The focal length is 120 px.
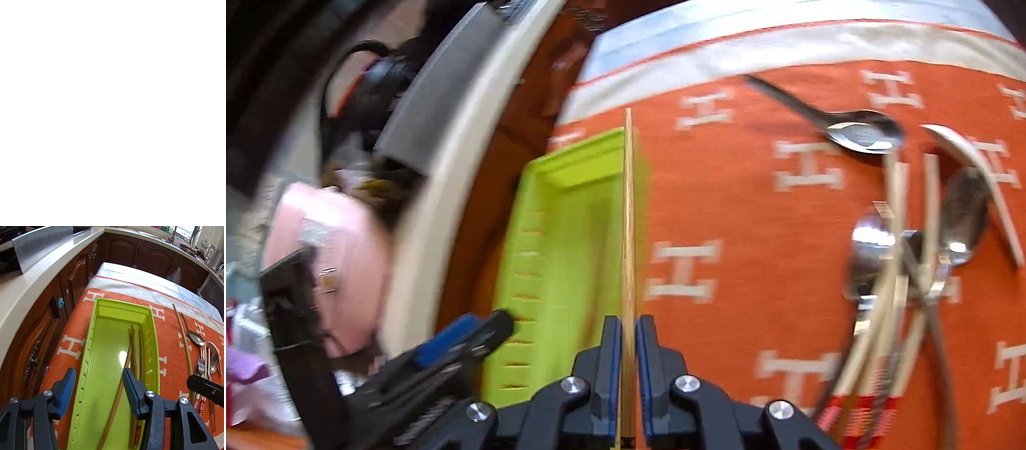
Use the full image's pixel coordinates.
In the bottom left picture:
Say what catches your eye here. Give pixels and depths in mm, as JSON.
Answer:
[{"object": "orange cloth", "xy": [165, 372], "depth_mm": 219}, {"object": "lime green tray", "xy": [153, 345], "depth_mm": 199}, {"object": "white countertop", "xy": [7, 311], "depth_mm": 121}]

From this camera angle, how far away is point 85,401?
6.54 inches

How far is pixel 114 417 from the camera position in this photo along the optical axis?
0.528 ft

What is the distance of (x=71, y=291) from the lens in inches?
17.50

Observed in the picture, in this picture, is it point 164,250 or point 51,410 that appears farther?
point 164,250

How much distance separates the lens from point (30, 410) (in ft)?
0.18

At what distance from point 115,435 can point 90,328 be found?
7.19 inches

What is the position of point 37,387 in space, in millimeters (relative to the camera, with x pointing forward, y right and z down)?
(273, -212, 145)

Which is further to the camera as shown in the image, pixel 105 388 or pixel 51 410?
pixel 105 388

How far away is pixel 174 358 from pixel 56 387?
0.24 m

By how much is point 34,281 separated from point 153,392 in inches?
9.38

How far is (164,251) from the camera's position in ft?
2.52

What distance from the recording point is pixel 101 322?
0.25 meters

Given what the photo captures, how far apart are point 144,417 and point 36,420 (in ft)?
0.23

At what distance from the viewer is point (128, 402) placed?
0.581 ft

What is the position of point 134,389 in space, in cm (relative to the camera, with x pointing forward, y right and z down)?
(8.6, 1.9, 4.0)

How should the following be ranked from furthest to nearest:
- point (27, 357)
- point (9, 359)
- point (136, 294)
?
point (136, 294)
point (27, 357)
point (9, 359)

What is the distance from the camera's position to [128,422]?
159mm
